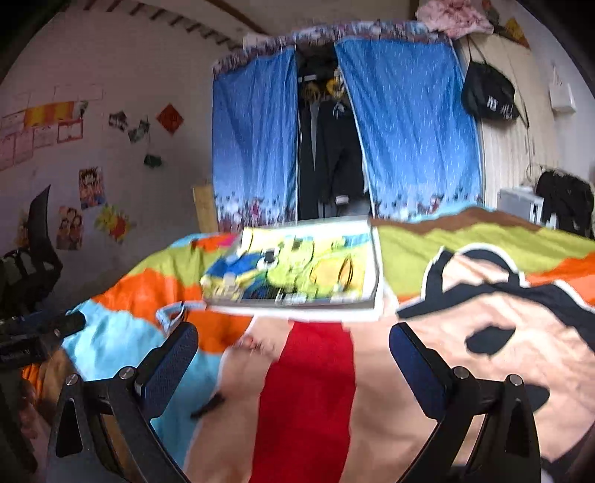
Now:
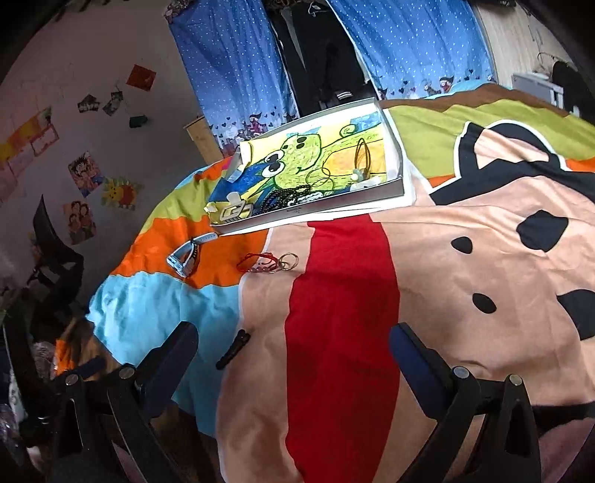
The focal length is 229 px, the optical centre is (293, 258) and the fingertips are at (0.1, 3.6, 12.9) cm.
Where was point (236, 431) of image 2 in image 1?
[203, 472]
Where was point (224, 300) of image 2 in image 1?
[205, 363]
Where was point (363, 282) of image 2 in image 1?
[327, 376]
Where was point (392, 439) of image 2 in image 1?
out of view
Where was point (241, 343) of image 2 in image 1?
[216, 403]
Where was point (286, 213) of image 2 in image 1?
[272, 307]
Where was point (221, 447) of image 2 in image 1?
out of view
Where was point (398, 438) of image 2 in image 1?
out of view
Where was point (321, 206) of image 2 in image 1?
[302, 308]
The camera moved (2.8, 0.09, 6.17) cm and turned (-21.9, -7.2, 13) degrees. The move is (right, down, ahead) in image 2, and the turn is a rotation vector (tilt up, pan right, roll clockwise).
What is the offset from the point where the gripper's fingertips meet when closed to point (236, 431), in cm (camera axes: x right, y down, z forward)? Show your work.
Same point in image 1: (203, 472)
Lens distortion: too large to triangulate
Depth ≈ 16.8 cm
Right of the camera ≈ -5.4 cm
Down from the camera ≈ 16.5 cm
From the fingertips = (right, down, depth) - fingertips = (-5.4, 16.5, 16.8) - (0.1, 3.6, 12.9) = (-5.5, 12.9, 3.9) cm
Between the fingers? no
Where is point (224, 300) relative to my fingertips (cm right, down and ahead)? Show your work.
Same point in image 1: (205, 363)
Lens distortion: too large to triangulate
Depth ≈ 30.5 cm
Right of the camera ≈ -9.7 cm
Down from the camera ≈ 5.7 cm
From the fingertips = (right, down, depth) - fingertips = (-9.7, 5.7, 30.5) - (0.1, 3.6, 12.9) = (-9.8, 2.1, 17.6) cm
Between the fingers? no
